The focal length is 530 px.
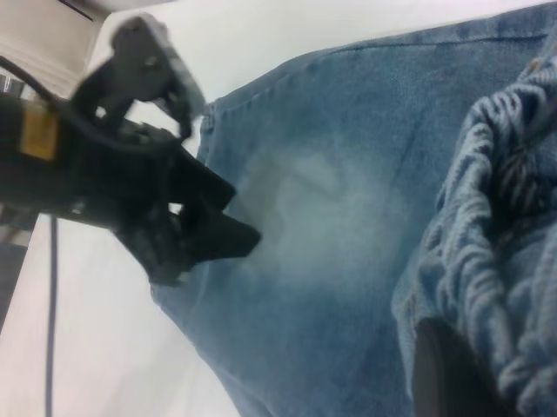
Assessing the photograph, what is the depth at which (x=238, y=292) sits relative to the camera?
38.5 cm

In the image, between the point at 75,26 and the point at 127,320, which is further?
the point at 75,26

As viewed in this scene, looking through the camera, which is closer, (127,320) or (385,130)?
(385,130)

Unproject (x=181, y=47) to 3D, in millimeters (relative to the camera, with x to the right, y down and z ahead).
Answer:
(-106, -193, 615)

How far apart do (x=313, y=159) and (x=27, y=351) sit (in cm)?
53.3

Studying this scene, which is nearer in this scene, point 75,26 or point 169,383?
point 169,383

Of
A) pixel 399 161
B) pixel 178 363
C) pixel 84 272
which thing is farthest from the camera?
pixel 84 272

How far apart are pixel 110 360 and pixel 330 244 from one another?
0.30m

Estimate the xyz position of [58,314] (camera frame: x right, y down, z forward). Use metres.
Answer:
(-0.264, 0.124, 0.655)

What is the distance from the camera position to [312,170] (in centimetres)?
36.6

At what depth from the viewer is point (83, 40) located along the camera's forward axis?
866mm

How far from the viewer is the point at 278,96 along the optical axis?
1.326ft

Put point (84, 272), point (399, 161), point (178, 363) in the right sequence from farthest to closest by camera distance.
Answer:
point (84, 272)
point (178, 363)
point (399, 161)

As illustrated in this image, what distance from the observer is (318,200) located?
1.163ft

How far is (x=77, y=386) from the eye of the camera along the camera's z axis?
567 mm

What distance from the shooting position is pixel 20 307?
76.2 centimetres

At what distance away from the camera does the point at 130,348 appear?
50.7cm

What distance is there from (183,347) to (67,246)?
0.31 m

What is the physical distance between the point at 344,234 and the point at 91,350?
0.36 metres

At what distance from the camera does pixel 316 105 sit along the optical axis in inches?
14.79

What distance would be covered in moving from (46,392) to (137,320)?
0.675 feet

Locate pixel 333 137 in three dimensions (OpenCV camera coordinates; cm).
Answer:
(4.1, -5.2, 35.9)

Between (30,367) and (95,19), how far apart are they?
0.56m
